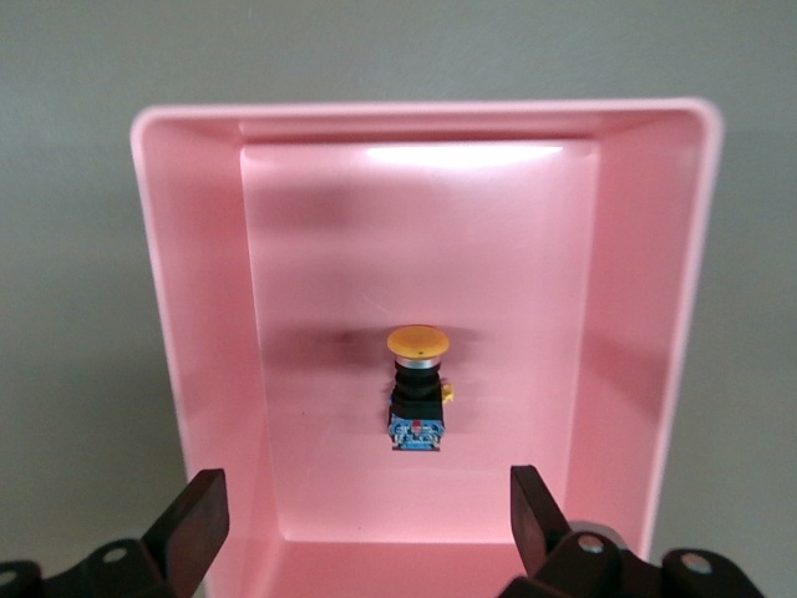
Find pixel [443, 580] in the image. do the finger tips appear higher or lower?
Higher.

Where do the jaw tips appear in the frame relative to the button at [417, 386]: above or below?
Below.

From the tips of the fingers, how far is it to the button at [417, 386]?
5.7 inches.

